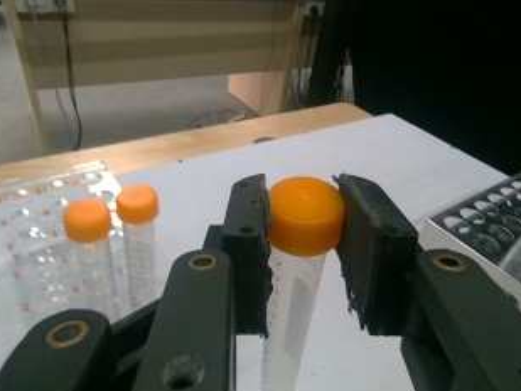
[request] Estimate the true distance between the orange-capped tube at (86, 213) and the orange cap at (137, 199). I need it in cm. Number only.
[reply] 2.4
[request] What width must the gripper clear to close on the orange cap at (137, 199)? I need it in cm. Number only.
[reply] 1.9
